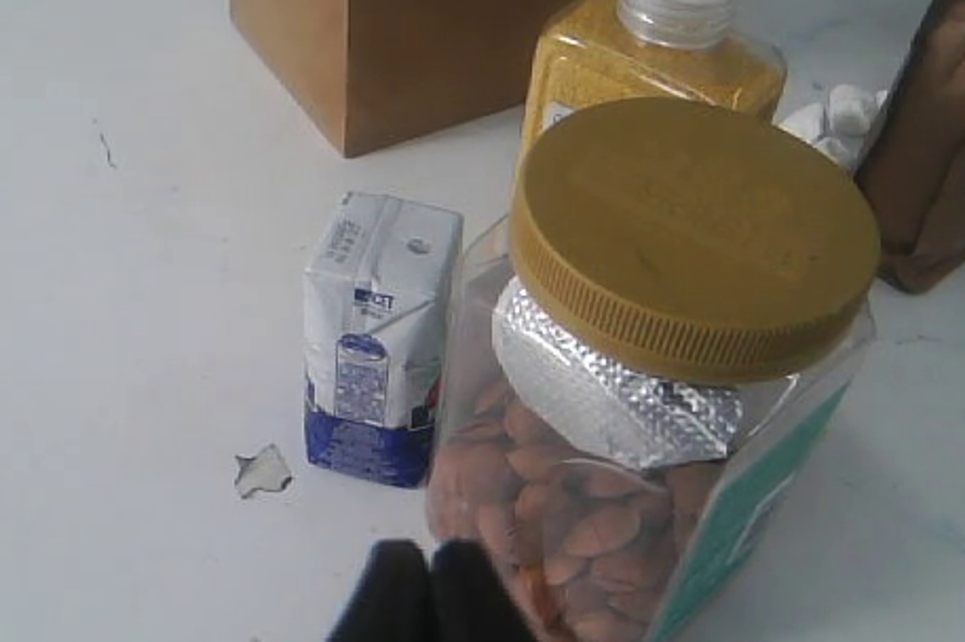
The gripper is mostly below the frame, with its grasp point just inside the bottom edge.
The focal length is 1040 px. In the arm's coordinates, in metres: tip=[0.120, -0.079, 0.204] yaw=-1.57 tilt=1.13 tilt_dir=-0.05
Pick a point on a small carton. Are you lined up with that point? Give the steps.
Small carton: at (379, 332)
Where the gripper would land, going straight down: below the picture
Error right in the picture ~ -0.001 m
Error up in the picture ~ 0.169 m
Picture right, in the arm's axes = (cos(yaw), sin(yaw)) = (cos(-1.57), sin(-1.57)) = (0.001, -1.000)
Picture up, in the arm's axes = (-sin(yaw), cos(yaw)) = (1.000, 0.001)
Move = error right * picture right + error up * picture up = -0.001 * (0.001, -1.000) + 0.169 * (1.000, 0.001) = (0.169, 0.001) m
New position = tip + move = (0.120, -0.079) + (0.169, 0.001) = (0.289, -0.078) m
Distance to move = sqrt(0.169**2 + 0.001**2) = 0.169 m
Lined up (within 0.02 m)? 0.169 >= 0.02, so no
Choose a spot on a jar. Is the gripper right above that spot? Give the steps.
Jar: at (670, 364)
Where the gripper would land, going straight down: below the picture
Error right in the picture ~ 0.065 m
Error up in the picture ~ 0.106 m
Picture right, in the arm's axes = (cos(yaw), sin(yaw)) = (cos(-1.57), sin(-1.57)) = (0.001, -1.000)
Picture up, in the arm's axes = (-sin(yaw), cos(yaw)) = (1.000, 0.001)
Move = error right * picture right + error up * picture up = 0.065 * (0.001, -1.000) + 0.106 * (1.000, 0.001) = (0.106, -0.065) m
New position = tip + move = (0.120, -0.079) + (0.106, -0.065) = (0.226, -0.144) m
Distance to move = sqrt(0.106**2 + (-0.065)**2) = 0.124 m
Lined up (within 0.02 m)? 0.124 >= 0.02, so no
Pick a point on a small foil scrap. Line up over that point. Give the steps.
Small foil scrap: at (258, 469)
Where the gripper would land, going straight down: below the picture
Error right in the picture ~ -0.040 m
Error up in the picture ~ 0.173 m
Picture right, in the arm's axes = (cos(yaw), sin(yaw)) = (cos(-1.57), sin(-1.57)) = (0.001, -1.000)
Picture up, in the arm's axes = (-sin(yaw), cos(yaw)) = (1.000, 0.001)
Move = error right * picture right + error up * picture up = -0.040 * (0.001, -1.000) + 0.173 * (1.000, 0.001) = (0.173, 0.040) m
New position = tip + move = (0.120, -0.079) + (0.173, 0.040) = (0.293, -0.039) m
Distance to move = sqrt(0.173**2 + 0.040**2) = 0.178 m
Lined up already (within 0.02 m)? 0.178 >= 0.02, so no
